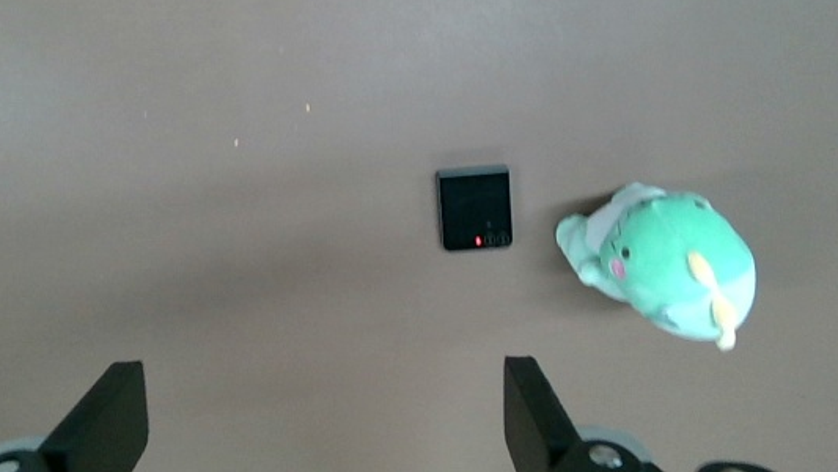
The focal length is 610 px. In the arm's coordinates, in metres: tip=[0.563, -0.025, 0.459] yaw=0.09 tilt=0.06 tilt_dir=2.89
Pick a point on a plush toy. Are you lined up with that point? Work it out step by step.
Plush toy: pixel (656, 249)
Where the gripper would land: (374, 163)
Gap right in the image ≈ 0.215 m
Gap up in the image ≈ -0.045 m
Image right, in the arm's axes = (cos(yaw), sin(yaw)) = (cos(0.09), sin(0.09)) = (0.996, 0.090)
Image up, in the arm's axes = (-sin(yaw), cos(yaw)) = (-0.090, 0.996)
Move = gap right × image right + gap up × image up = 0.215 × (0.996, 0.090) + (-0.045) × (-0.090, 0.996) = (0.218, -0.025) m
Goal = tip + move = (0.563, -0.025) + (0.218, -0.025) = (0.781, -0.050) m
Distance to move = √(0.218² + (-0.025)²) = 0.219 m
Lined up (within 0.02 m)? 0.219 ≥ 0.02, so no
